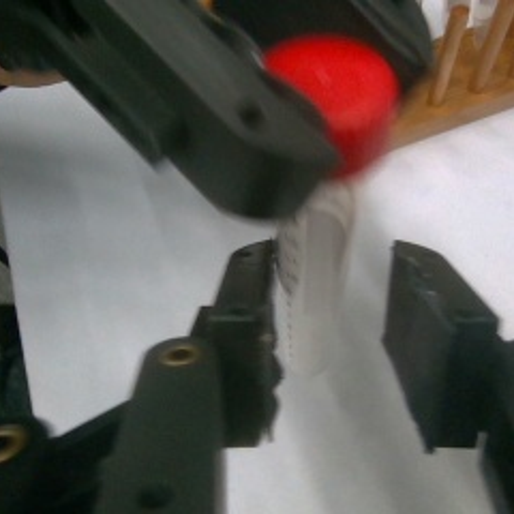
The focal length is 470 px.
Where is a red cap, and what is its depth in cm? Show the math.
Location: (333, 69)
Edges: (317, 108), (388, 64)
Apparent size = √((388 − 317)² + (108 − 64)²) = 84 px
True size ≈ 1.2 cm
Depth = focal length × true size ÷ apparent size = 470 × 1.2 ÷ 84 = 6.7 cm
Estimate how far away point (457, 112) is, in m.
0.27
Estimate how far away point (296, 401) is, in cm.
20.0
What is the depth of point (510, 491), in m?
0.06
